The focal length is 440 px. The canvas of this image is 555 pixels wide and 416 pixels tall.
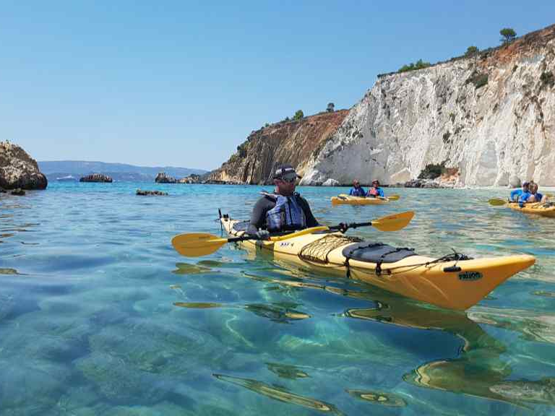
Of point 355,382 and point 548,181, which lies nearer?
point 355,382

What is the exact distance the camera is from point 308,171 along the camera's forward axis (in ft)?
237

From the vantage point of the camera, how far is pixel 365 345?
12.1ft

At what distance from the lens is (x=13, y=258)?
275 inches

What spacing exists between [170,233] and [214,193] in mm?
31450

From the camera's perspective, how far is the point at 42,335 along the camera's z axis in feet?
12.4

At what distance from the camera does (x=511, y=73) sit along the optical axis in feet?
148

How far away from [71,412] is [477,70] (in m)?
58.6

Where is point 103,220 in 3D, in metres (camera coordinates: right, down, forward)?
(-5.40, 0.39, 13.69)

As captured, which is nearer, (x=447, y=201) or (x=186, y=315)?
(x=186, y=315)

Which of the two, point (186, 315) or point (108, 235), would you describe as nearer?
point (186, 315)

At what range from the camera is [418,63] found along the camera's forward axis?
78931mm

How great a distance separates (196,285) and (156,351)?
7.26ft

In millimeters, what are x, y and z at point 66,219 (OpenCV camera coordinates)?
(-6451, 366, 13466)

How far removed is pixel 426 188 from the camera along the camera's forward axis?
48075 mm

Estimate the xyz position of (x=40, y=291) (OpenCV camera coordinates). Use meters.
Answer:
(-2.79, 0.98, 5.16)

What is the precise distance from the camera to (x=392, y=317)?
4.41 meters

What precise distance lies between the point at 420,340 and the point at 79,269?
4.90 m

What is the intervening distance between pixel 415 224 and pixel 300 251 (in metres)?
7.46

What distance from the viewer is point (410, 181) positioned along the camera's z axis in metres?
55.5

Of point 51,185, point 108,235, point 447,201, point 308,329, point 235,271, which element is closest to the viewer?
point 308,329

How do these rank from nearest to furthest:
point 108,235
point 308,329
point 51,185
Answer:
point 308,329
point 108,235
point 51,185

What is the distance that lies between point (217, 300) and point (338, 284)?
5.31ft
